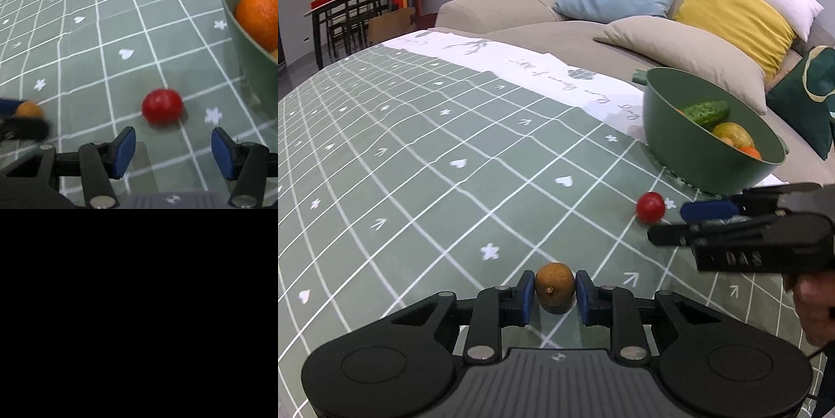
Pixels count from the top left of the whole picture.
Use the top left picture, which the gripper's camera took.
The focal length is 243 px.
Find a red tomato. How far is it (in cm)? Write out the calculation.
Location: (162, 106)
Edges: (141, 108), (184, 108)
Apparent span = 184 − 141 = 43 px
Physical span ≈ 3.0 cm
Distance = focal length × physical span ÷ apparent span = 243 × 3.0 ÷ 43 = 17.0 cm
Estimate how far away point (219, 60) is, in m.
0.214
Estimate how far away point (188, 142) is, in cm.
16.8
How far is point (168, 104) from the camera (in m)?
0.166
